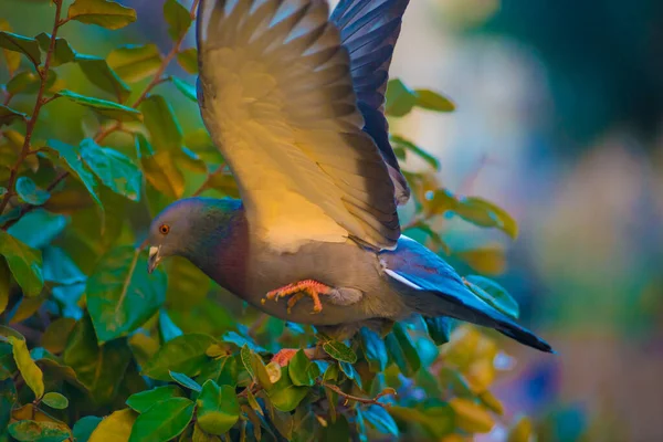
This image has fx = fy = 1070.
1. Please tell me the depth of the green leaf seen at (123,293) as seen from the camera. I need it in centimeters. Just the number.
87
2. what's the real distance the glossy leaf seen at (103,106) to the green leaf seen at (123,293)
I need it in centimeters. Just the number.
16
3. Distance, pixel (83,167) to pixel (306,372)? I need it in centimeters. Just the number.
24
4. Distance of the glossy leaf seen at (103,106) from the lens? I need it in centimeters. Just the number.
80
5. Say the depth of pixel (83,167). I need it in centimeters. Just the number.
83
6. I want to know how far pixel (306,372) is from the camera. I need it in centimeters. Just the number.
78
